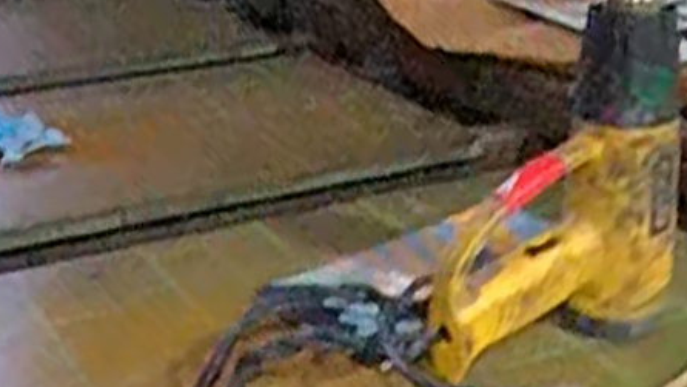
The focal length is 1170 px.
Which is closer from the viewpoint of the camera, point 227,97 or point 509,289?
point 509,289

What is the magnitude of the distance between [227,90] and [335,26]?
11.05 inches

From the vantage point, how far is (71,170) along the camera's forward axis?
4.406 ft

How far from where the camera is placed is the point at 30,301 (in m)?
0.854

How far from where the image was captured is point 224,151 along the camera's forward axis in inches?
60.75

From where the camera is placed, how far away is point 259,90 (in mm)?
1606

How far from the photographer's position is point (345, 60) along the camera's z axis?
1795mm

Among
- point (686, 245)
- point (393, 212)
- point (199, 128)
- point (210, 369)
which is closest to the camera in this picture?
point (210, 369)

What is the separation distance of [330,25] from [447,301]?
3.603 ft

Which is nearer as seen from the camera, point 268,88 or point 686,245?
point 686,245

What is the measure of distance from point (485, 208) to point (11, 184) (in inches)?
25.96

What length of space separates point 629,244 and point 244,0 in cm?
97.3

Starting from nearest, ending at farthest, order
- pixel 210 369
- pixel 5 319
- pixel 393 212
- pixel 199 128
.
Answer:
pixel 210 369, pixel 5 319, pixel 393 212, pixel 199 128

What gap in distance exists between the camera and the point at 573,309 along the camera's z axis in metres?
0.805

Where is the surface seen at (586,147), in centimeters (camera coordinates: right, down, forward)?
(16.0, -3.1, 78.0)

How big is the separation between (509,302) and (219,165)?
2.708 ft

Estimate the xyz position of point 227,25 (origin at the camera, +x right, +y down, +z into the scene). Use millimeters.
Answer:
(-165, -238, 1658)

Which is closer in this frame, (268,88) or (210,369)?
(210,369)

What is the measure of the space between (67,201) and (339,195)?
1.191 feet

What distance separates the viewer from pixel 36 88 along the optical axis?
148.0 centimetres

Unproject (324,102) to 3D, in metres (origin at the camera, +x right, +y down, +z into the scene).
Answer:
(-0.027, -0.127, 1.641)

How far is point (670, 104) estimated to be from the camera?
31.17 inches

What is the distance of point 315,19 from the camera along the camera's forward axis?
5.788 feet
